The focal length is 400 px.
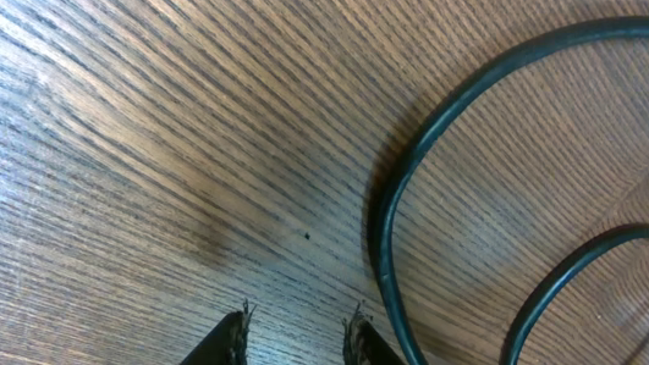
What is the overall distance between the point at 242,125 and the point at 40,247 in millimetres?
54

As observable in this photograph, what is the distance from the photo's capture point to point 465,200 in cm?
12.3

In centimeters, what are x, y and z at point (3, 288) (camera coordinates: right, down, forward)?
(-7.4, 2.5, 8.6)

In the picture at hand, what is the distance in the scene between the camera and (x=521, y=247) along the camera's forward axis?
14.0 centimetres

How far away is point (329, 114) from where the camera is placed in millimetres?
98

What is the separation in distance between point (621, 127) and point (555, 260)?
5.1cm

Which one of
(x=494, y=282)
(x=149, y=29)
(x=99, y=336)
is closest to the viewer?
(x=149, y=29)

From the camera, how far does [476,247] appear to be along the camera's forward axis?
0.133 m

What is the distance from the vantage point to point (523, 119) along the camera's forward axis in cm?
11.9

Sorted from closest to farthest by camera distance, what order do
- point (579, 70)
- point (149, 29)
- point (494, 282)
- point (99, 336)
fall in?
point (149, 29) < point (99, 336) < point (579, 70) < point (494, 282)

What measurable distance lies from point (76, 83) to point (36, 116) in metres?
0.011

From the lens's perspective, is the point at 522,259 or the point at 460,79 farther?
the point at 522,259

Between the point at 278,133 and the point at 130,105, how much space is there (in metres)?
0.033

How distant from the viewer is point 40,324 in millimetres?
92

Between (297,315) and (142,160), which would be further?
(297,315)

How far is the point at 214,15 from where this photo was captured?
81 mm

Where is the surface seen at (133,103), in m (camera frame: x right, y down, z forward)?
(-0.040, -0.017, 0.082)

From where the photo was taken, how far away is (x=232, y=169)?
0.095 m

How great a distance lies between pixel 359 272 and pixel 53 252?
81mm

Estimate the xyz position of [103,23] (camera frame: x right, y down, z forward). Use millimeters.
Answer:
(-43, -31, 75)

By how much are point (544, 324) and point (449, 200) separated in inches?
3.32

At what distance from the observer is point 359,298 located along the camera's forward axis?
12.4 centimetres

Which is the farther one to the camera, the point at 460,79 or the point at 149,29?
the point at 460,79
